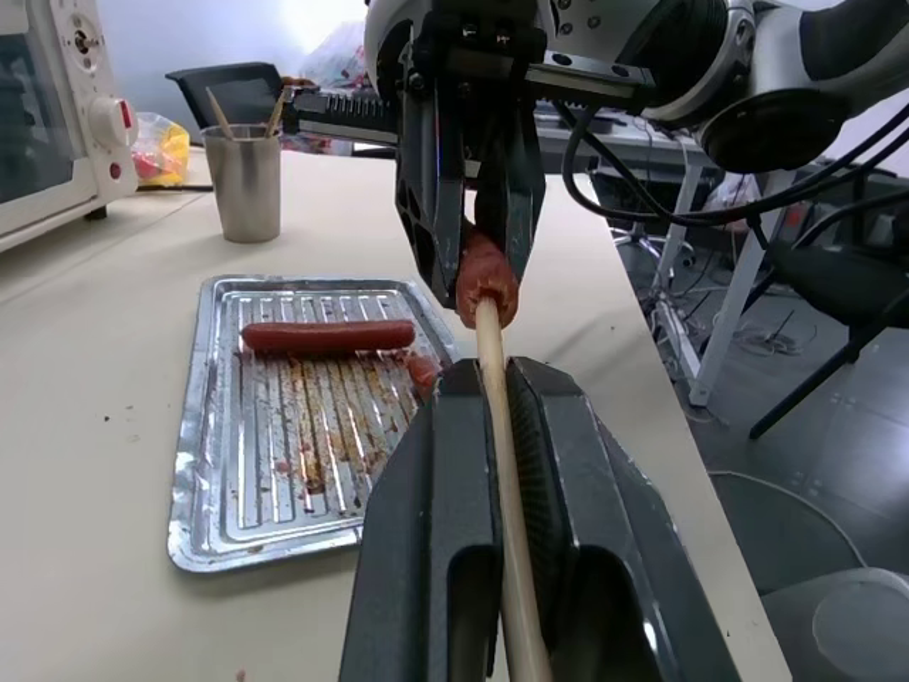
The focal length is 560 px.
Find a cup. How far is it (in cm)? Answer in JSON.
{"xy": [245, 164], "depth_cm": 45.6}
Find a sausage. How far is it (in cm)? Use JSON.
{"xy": [279, 337], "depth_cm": 30.5}
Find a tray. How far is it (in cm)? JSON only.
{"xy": [289, 439], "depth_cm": 24.8}
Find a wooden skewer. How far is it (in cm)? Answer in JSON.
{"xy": [526, 650], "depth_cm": 6.5}
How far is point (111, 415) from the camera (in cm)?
25.7
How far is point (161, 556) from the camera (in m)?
0.194
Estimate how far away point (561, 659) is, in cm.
6.5
